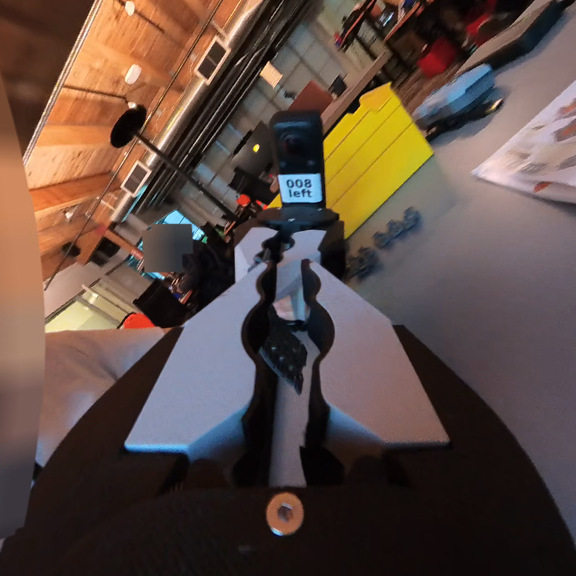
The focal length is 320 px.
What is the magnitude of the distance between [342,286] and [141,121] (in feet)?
10.206

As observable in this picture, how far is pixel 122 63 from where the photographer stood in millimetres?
4469

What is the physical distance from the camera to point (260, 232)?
0.856 feet

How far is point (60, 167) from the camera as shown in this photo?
5041mm

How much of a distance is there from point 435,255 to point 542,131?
127mm

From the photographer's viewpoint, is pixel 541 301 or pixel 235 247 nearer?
pixel 541 301

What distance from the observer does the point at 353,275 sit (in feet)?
1.192

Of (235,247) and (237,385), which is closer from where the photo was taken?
(237,385)

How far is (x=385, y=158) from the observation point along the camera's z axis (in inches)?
16.14

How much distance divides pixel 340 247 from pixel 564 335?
14.6 centimetres

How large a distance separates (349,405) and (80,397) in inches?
16.33

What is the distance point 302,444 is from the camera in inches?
9.66

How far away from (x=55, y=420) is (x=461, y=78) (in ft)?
1.971

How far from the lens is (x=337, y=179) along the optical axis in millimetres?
421

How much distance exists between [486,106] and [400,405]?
41.6cm

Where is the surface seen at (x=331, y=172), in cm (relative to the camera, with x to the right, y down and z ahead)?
(5.7, -15.0, 41.4)

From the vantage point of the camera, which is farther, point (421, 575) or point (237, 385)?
point (237, 385)

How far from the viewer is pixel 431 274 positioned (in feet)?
0.835

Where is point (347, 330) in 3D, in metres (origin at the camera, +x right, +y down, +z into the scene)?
(0.018, 0.012, 0.093)

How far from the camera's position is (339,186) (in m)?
0.425

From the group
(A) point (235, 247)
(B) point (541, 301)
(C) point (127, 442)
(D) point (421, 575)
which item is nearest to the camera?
(D) point (421, 575)

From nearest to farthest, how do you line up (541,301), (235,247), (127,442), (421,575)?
(421,575) → (127,442) → (541,301) → (235,247)

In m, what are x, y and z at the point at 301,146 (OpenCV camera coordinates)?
(0.013, -0.121, 0.274)
